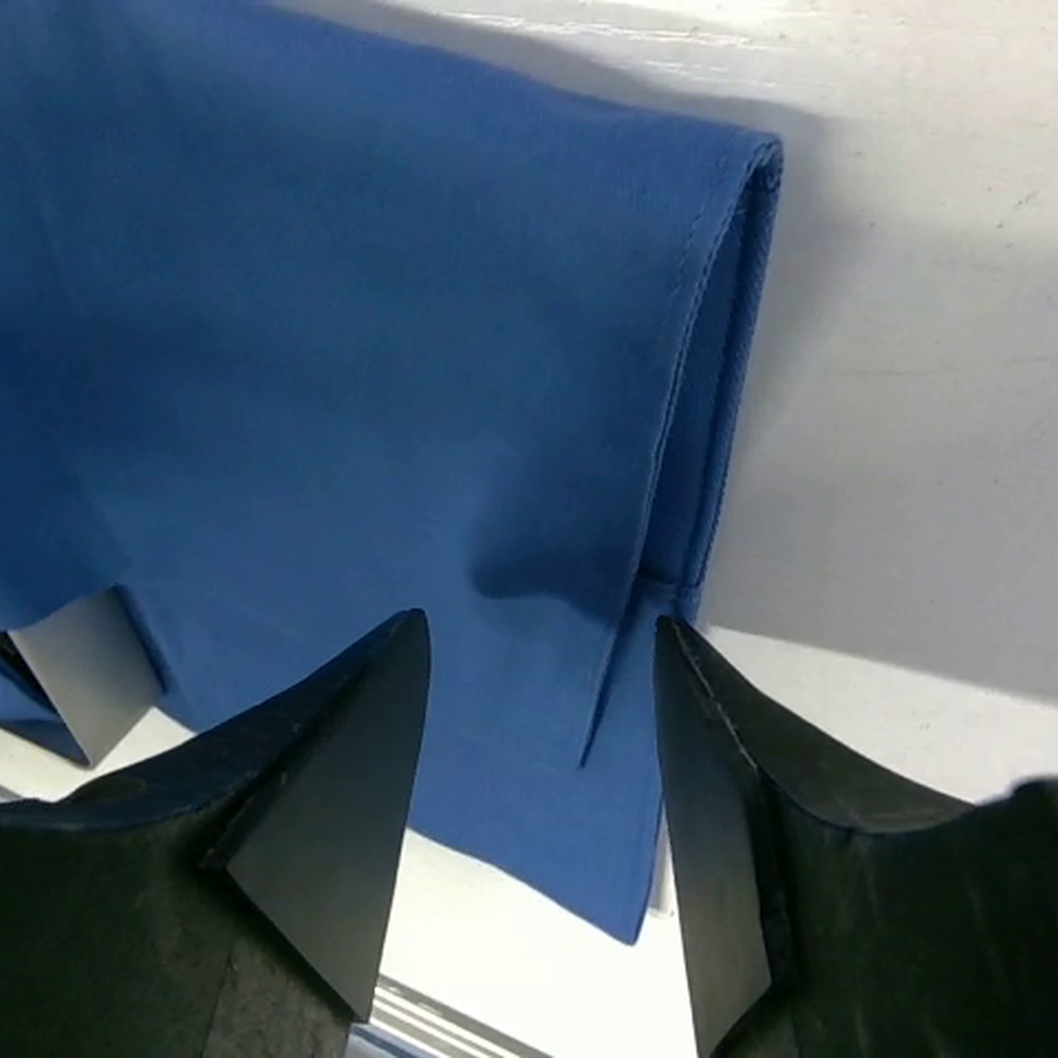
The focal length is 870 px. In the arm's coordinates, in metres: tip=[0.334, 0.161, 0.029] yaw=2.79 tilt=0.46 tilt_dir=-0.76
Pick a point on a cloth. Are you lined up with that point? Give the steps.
Cloth: at (283, 325)
Spot straight below the gripper: (567, 587)
Offset right in the image ≈ -0.052 m
Offset up in the image ≈ 0.042 m
Image right, in the arm's axes = (cos(yaw), sin(yaw)) = (cos(2.79), sin(2.79)) = (-0.939, 0.344)
Image up, in the arm's axes = (-sin(yaw), cos(yaw)) = (-0.344, -0.939)
Move = offset right × image right + offset up × image up = -0.052 × (-0.939, 0.344) + 0.042 × (-0.344, -0.939) = (0.034, -0.057) m
New position = tip + move = (0.334, 0.161) + (0.034, -0.057) = (0.368, 0.104) m
Distance to move = √(0.034² + (-0.057)²) = 0.066 m
Lined up (within 0.02 m)? 0.066 ≥ 0.02, so no
